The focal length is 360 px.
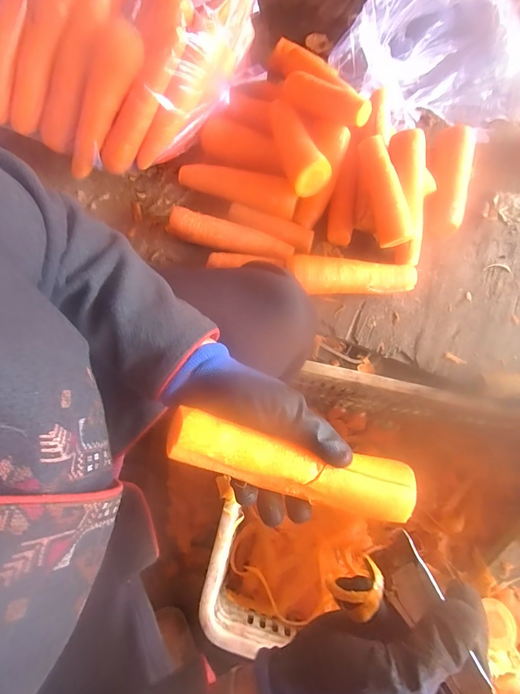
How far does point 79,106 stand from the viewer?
49.9 centimetres

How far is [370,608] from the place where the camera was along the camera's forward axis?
0.236 m

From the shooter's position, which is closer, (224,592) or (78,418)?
(78,418)

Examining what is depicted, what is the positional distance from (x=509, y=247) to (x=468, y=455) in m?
0.325

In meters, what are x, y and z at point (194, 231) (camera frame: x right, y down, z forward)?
(-0.096, -0.168, 0.518)

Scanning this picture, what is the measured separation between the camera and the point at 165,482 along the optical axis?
2.410 ft

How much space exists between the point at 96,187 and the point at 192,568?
0.704 meters

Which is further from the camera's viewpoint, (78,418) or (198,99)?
(198,99)

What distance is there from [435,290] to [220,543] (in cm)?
45.5

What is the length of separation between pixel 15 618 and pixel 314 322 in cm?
33.7

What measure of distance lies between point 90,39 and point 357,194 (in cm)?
39.5

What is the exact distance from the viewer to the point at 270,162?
21.49 inches

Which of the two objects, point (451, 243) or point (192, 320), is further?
point (451, 243)

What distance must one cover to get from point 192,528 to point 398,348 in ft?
1.647

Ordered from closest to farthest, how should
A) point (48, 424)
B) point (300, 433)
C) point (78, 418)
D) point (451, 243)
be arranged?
1. point (48, 424)
2. point (78, 418)
3. point (300, 433)
4. point (451, 243)

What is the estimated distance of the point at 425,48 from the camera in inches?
23.57

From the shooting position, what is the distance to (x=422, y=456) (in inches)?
22.71

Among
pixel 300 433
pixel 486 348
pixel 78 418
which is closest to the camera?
pixel 78 418

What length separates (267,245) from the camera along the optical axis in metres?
0.510

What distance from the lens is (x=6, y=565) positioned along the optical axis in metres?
0.179

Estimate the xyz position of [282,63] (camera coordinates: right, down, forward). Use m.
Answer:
(0.040, -0.499, 0.626)

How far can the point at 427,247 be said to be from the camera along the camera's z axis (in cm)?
54.1

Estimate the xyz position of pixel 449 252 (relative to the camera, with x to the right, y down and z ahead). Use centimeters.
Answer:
(28.6, -14.2, 53.6)
